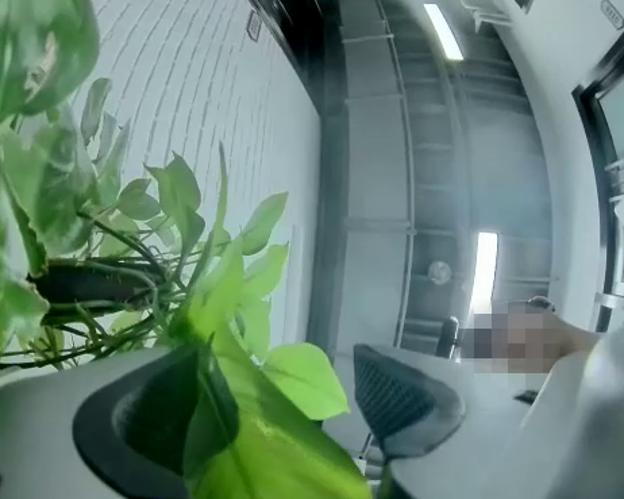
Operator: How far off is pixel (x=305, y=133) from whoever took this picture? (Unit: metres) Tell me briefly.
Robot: 1.80 metres.
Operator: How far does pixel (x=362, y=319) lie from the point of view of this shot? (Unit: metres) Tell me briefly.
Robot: Estimated at 1.88 metres.
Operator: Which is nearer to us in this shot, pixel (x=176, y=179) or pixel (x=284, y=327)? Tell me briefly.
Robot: Looks like pixel (x=176, y=179).
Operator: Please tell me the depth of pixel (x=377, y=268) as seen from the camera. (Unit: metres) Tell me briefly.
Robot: That's 1.85 metres.
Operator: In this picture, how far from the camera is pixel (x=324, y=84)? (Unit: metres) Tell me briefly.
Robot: 2.27 metres from the camera.
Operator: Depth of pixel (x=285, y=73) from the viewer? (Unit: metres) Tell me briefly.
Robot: That's 1.32 metres.
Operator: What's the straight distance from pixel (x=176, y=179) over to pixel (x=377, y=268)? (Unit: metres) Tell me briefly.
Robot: Straight line: 1.77 metres.
